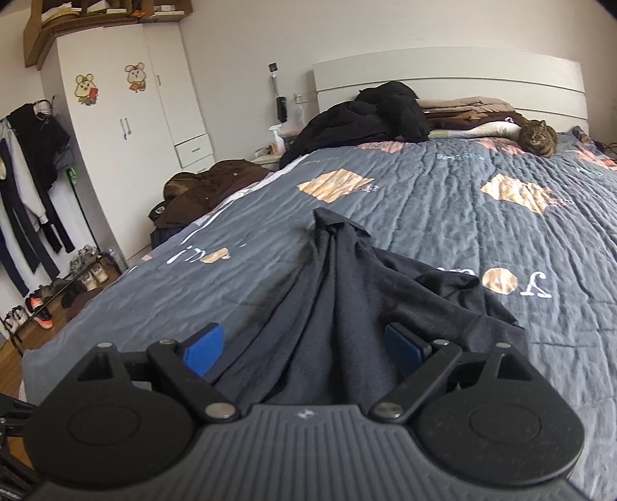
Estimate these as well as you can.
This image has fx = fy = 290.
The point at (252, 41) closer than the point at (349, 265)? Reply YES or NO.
NO
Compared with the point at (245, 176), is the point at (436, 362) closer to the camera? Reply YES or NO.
YES
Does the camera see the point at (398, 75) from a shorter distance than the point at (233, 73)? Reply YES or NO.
YES
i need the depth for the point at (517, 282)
33.8 centimeters
